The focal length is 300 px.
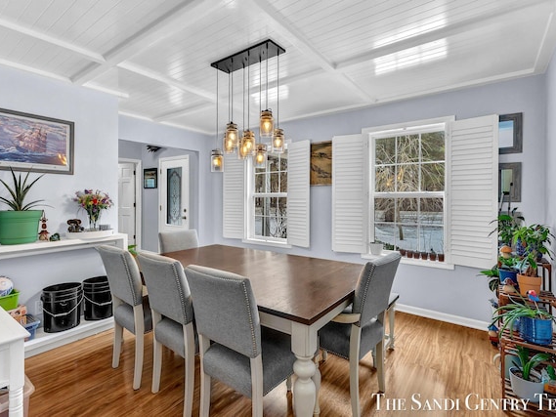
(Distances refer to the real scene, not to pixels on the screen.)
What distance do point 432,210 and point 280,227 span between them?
210 cm

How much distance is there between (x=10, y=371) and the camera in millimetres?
1107

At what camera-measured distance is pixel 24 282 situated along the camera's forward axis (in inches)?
108

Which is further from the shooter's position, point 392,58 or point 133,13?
point 392,58

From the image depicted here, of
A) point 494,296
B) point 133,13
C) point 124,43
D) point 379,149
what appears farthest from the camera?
point 379,149

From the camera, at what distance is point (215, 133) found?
5.14m

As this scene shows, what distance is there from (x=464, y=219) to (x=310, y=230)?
1.83 metres

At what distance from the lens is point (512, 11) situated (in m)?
1.77

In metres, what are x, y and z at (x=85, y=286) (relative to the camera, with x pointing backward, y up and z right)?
(-2.96, -0.77, -1.89)

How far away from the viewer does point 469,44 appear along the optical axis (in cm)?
218

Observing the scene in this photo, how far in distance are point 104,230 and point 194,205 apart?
229 cm

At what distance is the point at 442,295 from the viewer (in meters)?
3.14

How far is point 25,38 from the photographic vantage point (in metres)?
2.18

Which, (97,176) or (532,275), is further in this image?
(97,176)

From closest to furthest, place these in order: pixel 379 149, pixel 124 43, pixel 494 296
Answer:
pixel 124 43 < pixel 494 296 < pixel 379 149

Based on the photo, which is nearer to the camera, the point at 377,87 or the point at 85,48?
the point at 85,48

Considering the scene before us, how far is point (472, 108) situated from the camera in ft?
9.63

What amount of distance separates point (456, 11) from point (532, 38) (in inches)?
30.0

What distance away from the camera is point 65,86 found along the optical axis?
9.73ft

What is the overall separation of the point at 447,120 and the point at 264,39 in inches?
82.1

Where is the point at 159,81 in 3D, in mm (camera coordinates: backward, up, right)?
(-2901, 1229, -1141)

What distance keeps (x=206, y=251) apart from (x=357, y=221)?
1827 mm

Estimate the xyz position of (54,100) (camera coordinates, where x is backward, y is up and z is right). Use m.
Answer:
(-2.90, 1.04, -2.15)
